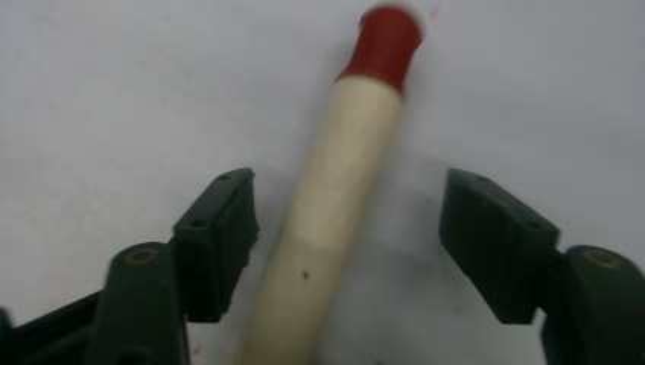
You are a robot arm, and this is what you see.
**Question:** how far the brush handle at column 335, row 198 from pixel column 253, row 149
Report lengths in cm.
**Answer:** 3.8

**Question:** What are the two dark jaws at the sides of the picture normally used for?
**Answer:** They are used for gripping and holding objects.

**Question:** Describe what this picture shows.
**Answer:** A cream-coloured rod with a dark red end lies on a pale surface between the two dark jaws of a gripper.

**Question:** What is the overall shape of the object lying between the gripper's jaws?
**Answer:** Long and rod-like

